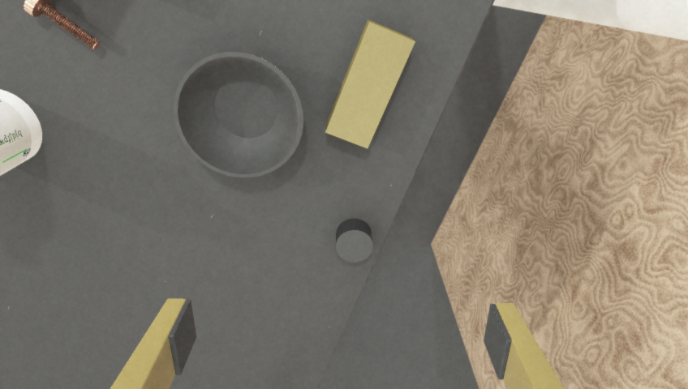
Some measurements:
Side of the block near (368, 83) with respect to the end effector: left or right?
Right
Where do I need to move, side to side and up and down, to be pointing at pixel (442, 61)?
Right 0.077m, up 0.026m
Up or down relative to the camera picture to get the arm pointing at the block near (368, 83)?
Up
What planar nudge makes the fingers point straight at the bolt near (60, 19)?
Left 0.205m, up 0.057m
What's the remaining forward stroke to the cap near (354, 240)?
0.249m
